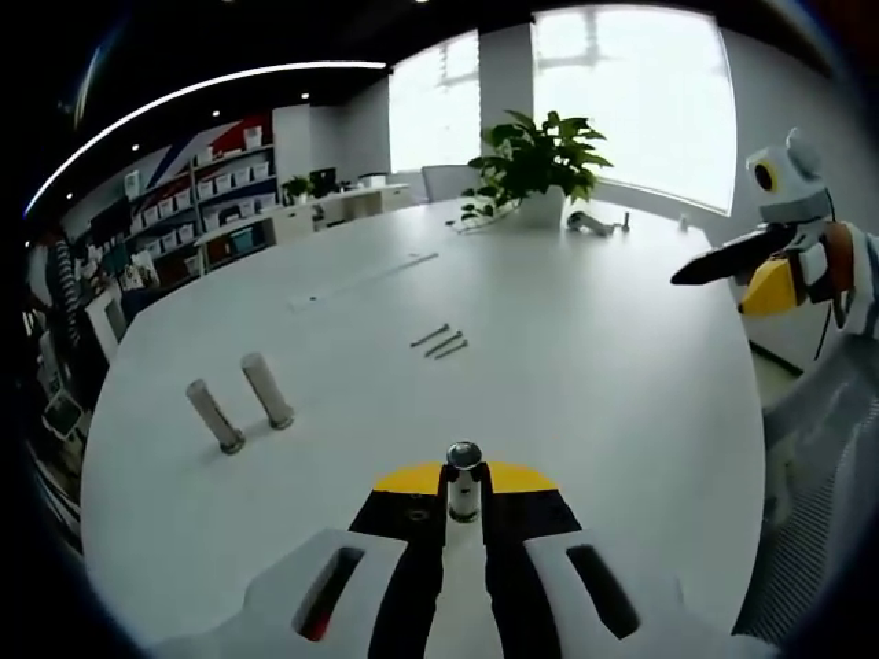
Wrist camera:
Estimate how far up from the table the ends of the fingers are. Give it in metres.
~0.060 m
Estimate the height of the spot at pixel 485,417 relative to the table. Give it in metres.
~0.000 m
